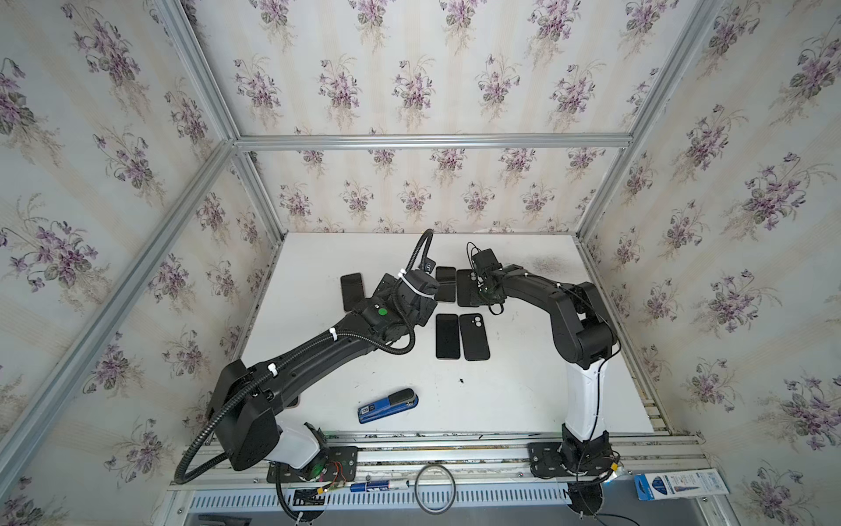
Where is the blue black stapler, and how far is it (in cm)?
(406, 398), 78.7 cm
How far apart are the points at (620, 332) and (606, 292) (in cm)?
15.6
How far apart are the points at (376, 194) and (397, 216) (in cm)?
11.8
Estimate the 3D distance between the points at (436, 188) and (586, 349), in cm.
77.4
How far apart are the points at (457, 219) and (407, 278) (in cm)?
70.6
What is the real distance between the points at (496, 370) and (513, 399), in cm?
8.8
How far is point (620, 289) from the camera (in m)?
1.087
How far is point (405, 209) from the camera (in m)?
1.221
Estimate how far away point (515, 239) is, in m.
1.263
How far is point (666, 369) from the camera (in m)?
0.885
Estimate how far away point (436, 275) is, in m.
1.103
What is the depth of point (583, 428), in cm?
63.1
